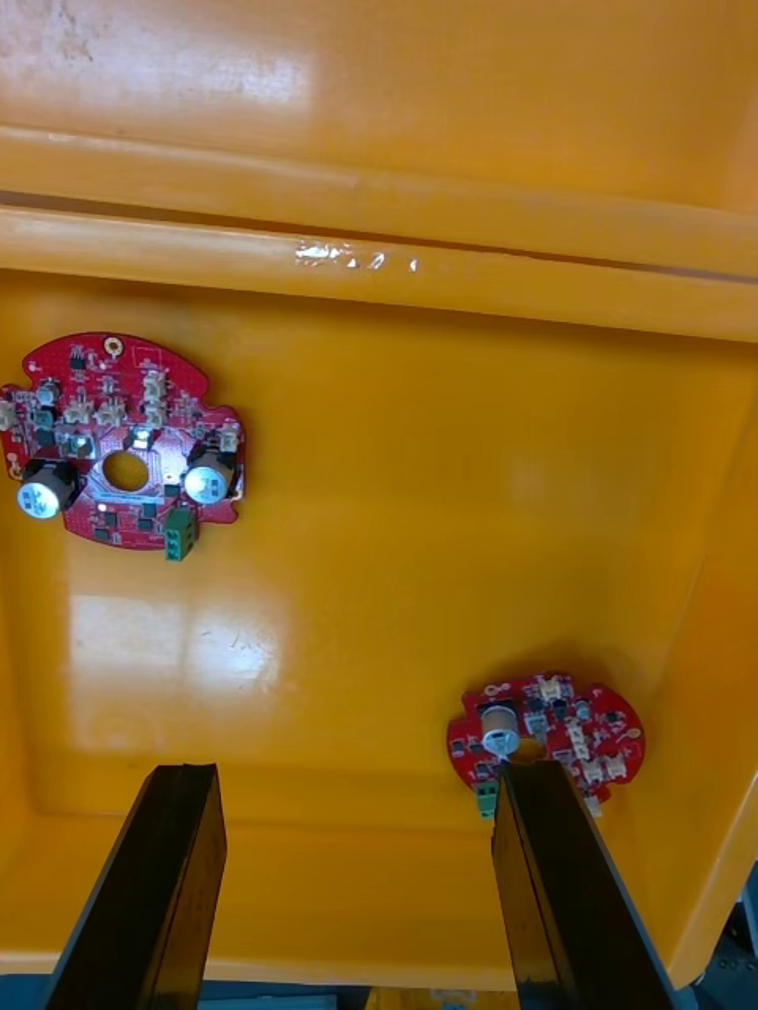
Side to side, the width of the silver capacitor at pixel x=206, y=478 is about 1.7 centimetres.
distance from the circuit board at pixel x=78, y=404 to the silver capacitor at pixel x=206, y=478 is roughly 5.4 centimetres
